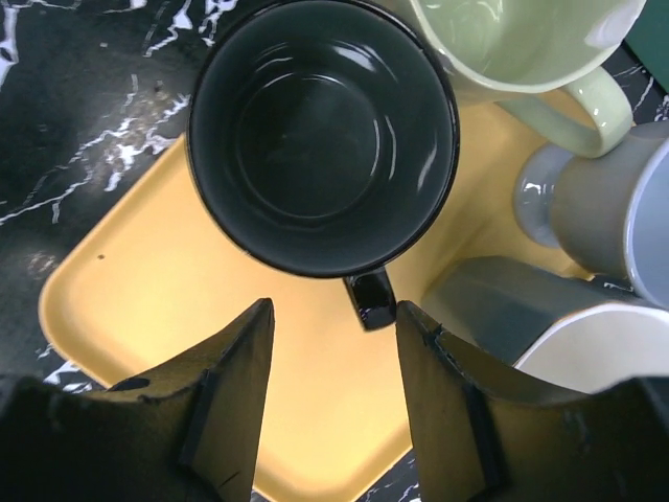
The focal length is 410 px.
> Would at least one of these be false in the camera view: 'the mug @ (498, 49) is left of the gripper', 'the gripper is right of the mug @ (498, 49)'?
yes
> Splitting the photo into two halves along a vertical line through the gripper, is the mug @ (498, 49) missing from the right or left part?
left
